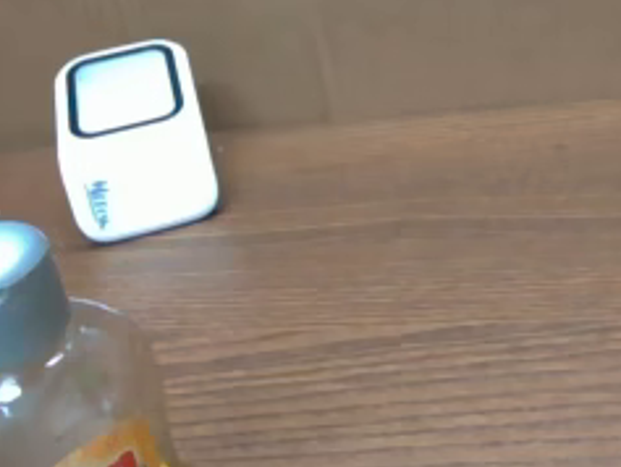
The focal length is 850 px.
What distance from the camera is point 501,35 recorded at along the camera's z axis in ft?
1.926

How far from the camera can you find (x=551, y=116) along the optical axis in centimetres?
58.8

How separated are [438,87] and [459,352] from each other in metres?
0.280

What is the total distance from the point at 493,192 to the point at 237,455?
0.232 meters

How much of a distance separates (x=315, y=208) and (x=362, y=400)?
0.182 metres

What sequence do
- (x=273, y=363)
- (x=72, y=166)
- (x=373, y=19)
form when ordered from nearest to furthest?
(x=273, y=363)
(x=72, y=166)
(x=373, y=19)

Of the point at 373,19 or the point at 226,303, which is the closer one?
the point at 226,303

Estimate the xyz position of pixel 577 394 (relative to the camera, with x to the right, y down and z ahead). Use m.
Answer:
(0.113, 0.068, 0.355)

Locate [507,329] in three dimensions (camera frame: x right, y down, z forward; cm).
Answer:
(9.3, 4.5, 40.0)

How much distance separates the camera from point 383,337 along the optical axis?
1.364 feet

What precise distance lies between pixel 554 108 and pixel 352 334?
0.899 feet

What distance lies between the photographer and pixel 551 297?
41.4cm

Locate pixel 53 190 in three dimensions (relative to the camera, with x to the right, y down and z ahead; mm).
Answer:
(-185, -33, 640)

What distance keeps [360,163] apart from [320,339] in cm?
18.9

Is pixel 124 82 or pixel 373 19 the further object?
pixel 373 19

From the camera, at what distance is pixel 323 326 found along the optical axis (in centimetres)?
43.2

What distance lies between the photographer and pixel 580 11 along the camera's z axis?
56.5 cm

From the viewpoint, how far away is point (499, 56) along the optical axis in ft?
1.955

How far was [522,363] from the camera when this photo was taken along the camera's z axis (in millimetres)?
378

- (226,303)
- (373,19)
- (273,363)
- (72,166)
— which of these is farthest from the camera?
(373,19)

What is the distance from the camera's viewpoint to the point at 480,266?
17.66 inches

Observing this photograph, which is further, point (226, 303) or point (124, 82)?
point (124, 82)

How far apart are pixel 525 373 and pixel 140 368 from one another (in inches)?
7.64
